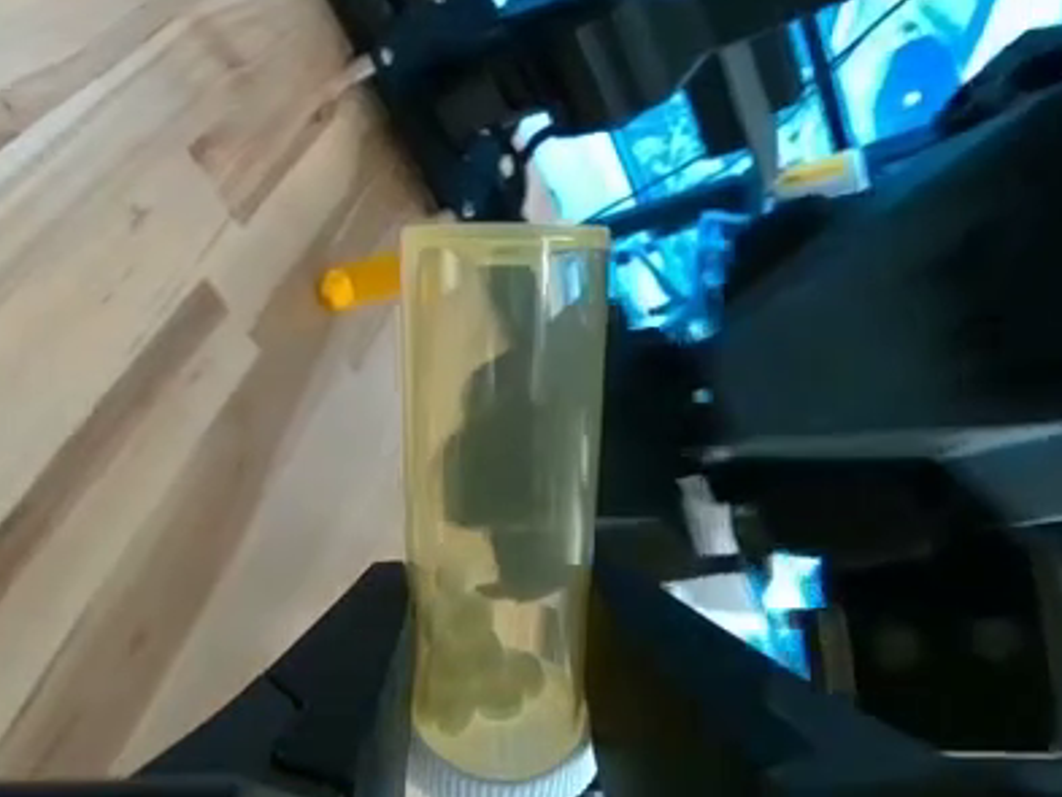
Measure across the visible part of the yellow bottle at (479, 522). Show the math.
Physical span: about 2.0 cm
Endpoints: (409, 522), (590, 522)
Span in pixels = 590 - 409 = 181 px
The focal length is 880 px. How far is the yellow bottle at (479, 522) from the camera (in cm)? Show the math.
Depth = focal length * physical span / span in pixels = 880 * 2.0 / 181 = 9.7 cm
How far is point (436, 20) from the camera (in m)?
0.53
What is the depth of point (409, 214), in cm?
55.3
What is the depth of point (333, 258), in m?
0.48
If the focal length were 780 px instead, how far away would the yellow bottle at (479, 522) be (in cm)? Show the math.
Depth = focal length * physical span / span in pixels = 780 * 2.0 / 181 = 8.6 cm
